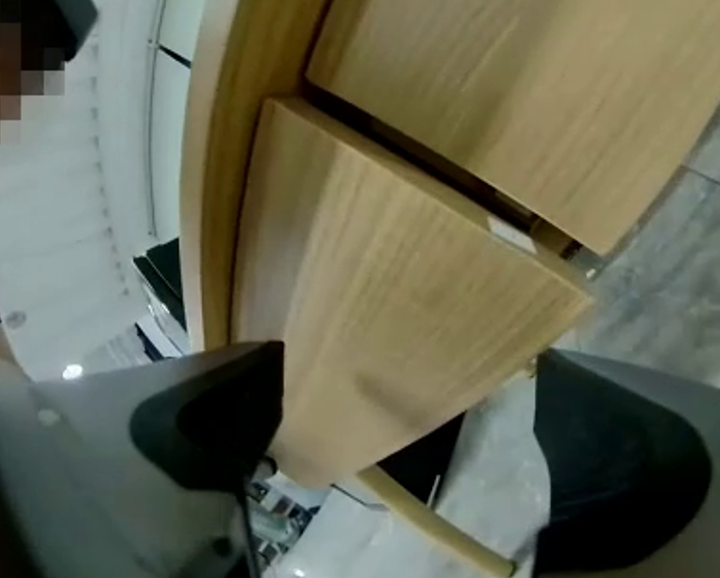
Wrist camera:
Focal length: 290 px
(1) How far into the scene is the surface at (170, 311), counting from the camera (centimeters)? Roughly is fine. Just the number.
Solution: 77
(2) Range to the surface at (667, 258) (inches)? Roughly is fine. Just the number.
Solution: 15
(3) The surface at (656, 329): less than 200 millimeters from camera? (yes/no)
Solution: no
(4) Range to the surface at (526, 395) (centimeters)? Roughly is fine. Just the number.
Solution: 61
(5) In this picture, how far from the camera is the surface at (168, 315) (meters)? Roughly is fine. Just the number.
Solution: 0.80
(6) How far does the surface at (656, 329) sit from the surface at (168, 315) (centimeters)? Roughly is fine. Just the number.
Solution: 113
